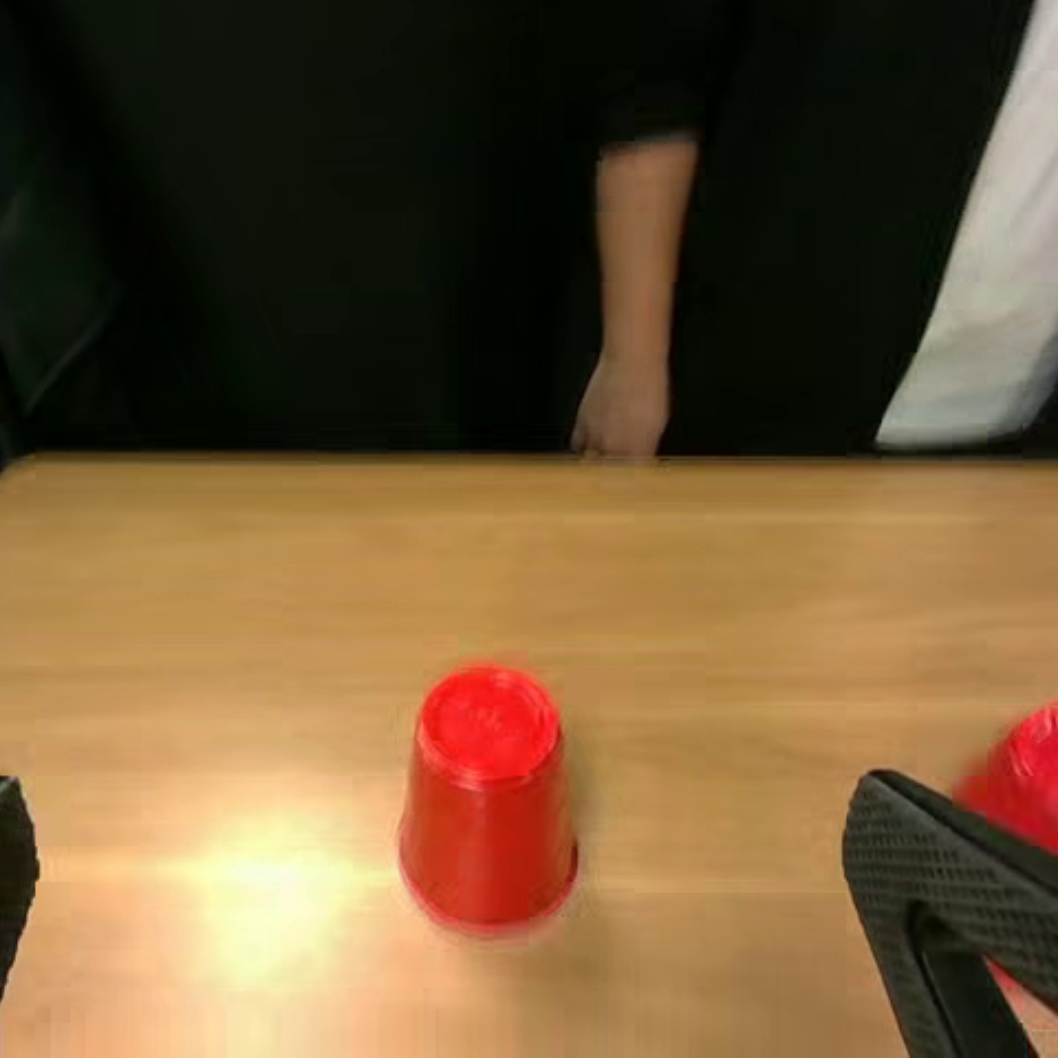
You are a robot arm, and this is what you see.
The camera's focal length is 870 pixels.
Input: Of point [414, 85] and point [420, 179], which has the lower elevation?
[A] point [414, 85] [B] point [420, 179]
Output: B
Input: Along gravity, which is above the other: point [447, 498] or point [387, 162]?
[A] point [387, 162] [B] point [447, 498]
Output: A
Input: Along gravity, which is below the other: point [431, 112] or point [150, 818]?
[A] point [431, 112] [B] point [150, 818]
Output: B
